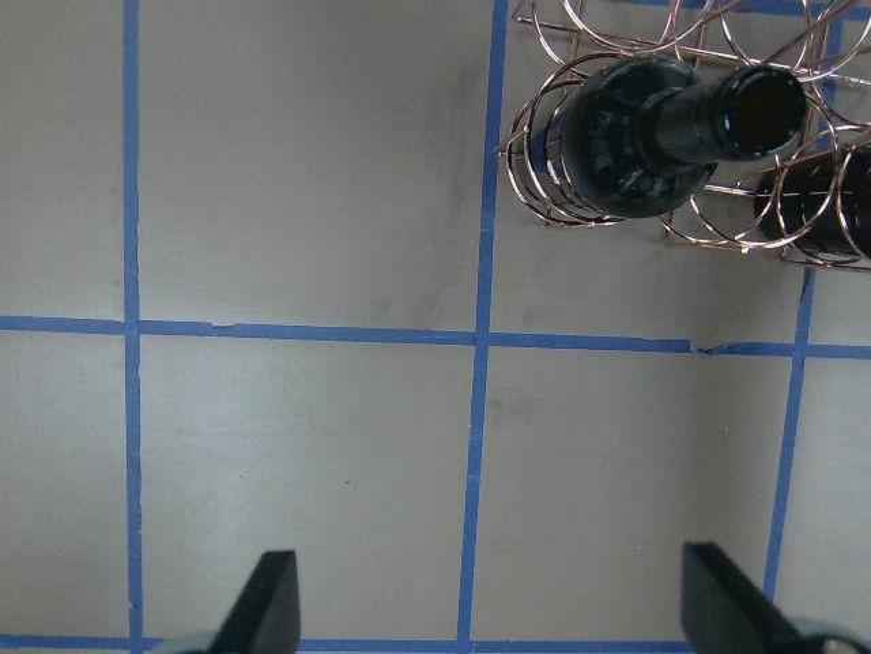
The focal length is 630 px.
I'd like to know the vertical offset, gripper frame, from my fingers' line to the bottle seen at [645, 132].
A correction of 12.7 cm up.
How far forward, along the gripper's axis, is the bottle seen at [645, 132] from the tips of the jaws?
10.3 cm or so.
Is the bottle seen at [645, 132] to your left, gripper-wise? (yes/no)
No
